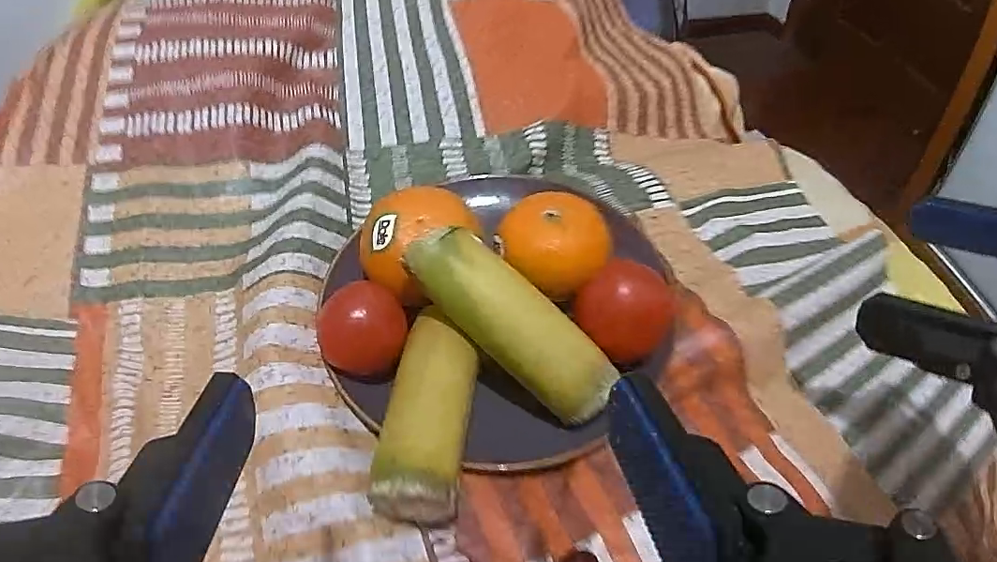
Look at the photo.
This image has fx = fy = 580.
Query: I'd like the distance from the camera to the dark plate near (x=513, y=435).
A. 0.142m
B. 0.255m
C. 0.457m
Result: B.
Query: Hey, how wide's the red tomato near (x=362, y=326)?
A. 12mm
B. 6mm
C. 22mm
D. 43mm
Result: D.
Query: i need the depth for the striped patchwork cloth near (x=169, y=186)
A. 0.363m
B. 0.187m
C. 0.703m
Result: A.
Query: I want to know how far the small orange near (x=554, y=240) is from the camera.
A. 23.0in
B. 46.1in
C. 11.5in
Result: C.
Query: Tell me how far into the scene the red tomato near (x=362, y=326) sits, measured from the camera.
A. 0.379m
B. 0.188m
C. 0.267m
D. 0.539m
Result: C.
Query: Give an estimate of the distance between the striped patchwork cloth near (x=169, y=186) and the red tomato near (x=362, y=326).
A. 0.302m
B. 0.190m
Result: B.
